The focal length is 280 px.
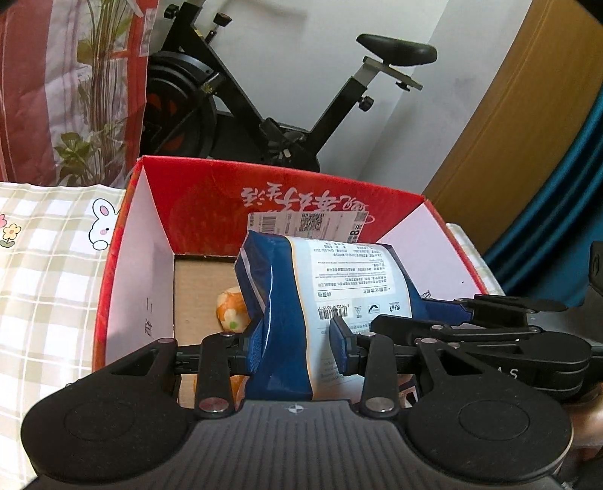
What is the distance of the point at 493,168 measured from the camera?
0.565m

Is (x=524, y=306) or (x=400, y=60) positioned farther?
(x=400, y=60)

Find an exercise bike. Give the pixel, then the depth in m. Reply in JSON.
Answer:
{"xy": [239, 94], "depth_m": 0.783}

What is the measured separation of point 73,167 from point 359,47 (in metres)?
1.049

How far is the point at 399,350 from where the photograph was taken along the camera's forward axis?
0.097 metres

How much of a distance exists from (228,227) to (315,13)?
1.026 metres

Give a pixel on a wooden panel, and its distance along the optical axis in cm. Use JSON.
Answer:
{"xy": [508, 124], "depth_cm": 47.5}

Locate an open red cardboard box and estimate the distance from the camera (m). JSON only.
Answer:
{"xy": [211, 196], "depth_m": 0.237}

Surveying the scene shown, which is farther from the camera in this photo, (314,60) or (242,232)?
(314,60)

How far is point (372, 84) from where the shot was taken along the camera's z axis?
97.5cm

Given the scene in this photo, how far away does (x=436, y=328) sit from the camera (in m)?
0.149

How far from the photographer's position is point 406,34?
0.794 meters

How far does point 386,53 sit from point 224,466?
2.958 ft

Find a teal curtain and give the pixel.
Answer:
(565,207)

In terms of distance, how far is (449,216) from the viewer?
0.688 metres

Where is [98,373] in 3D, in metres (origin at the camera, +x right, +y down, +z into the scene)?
(-0.058, 0.034, 0.062)

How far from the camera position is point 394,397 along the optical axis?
62mm

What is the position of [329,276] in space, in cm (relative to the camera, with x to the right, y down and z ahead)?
(2.0, 1.3, 17.3)

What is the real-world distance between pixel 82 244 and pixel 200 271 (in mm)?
153

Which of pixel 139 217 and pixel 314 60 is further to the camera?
pixel 314 60

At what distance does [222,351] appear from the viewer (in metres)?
0.087
